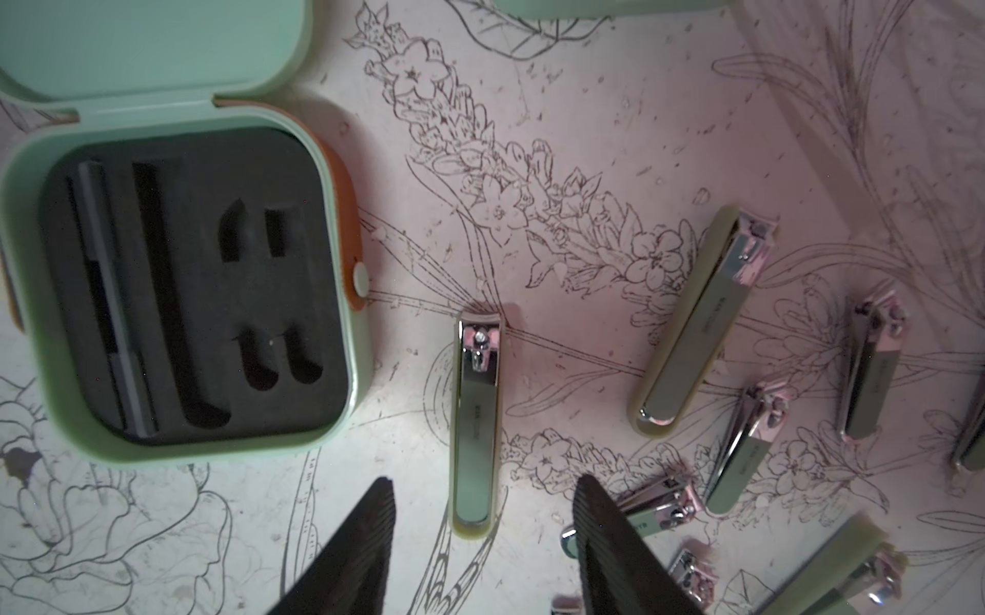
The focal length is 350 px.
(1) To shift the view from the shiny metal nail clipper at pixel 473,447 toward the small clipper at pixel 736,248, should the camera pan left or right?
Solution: right
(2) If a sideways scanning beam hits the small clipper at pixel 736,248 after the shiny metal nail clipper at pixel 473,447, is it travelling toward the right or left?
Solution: right
